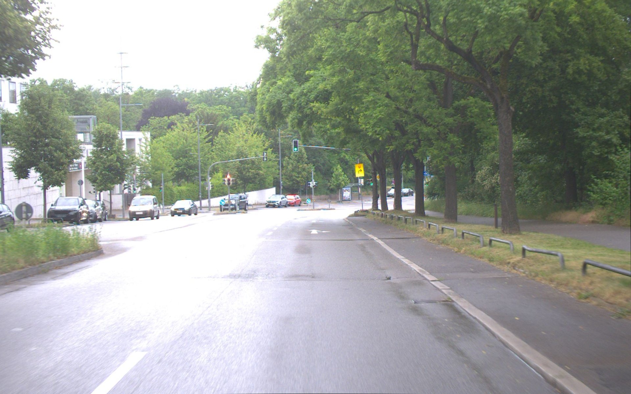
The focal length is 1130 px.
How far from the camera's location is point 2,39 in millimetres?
18858

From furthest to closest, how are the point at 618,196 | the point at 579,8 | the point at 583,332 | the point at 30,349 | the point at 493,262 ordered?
the point at 618,196 → the point at 579,8 → the point at 493,262 → the point at 583,332 → the point at 30,349

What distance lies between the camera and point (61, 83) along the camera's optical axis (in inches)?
2564

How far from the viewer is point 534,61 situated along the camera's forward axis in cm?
3287

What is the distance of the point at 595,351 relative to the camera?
9.83 m

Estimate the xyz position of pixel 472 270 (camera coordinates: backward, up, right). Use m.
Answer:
(-19.62, -1.34, 2.77)

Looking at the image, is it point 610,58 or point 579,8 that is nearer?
point 579,8

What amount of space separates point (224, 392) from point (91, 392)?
981 mm

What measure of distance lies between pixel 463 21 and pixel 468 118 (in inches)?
528

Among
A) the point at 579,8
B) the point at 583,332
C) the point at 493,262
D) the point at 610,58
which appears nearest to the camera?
the point at 583,332

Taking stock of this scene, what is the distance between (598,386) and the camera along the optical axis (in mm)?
8293

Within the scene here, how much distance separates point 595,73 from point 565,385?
101 feet

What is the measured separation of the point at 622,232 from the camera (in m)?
30.3

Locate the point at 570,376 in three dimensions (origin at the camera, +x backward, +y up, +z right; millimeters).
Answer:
(-8559, -1387, 1956)

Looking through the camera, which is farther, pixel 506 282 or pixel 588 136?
pixel 588 136

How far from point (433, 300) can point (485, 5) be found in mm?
10045

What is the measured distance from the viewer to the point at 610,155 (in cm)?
3704

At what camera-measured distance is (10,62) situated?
60.5ft

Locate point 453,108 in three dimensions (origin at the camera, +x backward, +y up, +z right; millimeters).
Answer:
(-38423, 2884, 4790)

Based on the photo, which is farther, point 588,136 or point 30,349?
point 588,136

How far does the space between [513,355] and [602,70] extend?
2919 centimetres

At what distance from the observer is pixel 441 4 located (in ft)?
86.6

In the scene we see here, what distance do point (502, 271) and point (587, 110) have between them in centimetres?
1969
